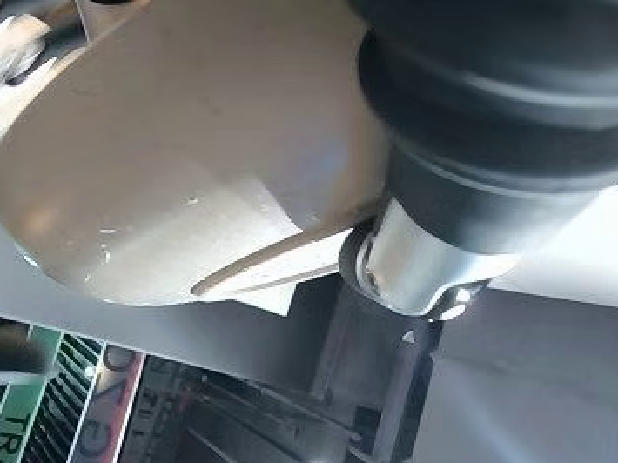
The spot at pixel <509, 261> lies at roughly 9.4 cm from the camera.
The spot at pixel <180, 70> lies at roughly 8.6 cm from the camera.
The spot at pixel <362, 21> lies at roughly 7.2 cm from the camera.
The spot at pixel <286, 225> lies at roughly 10.6 cm from the camera.
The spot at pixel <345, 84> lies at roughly 8.6 cm from the camera.
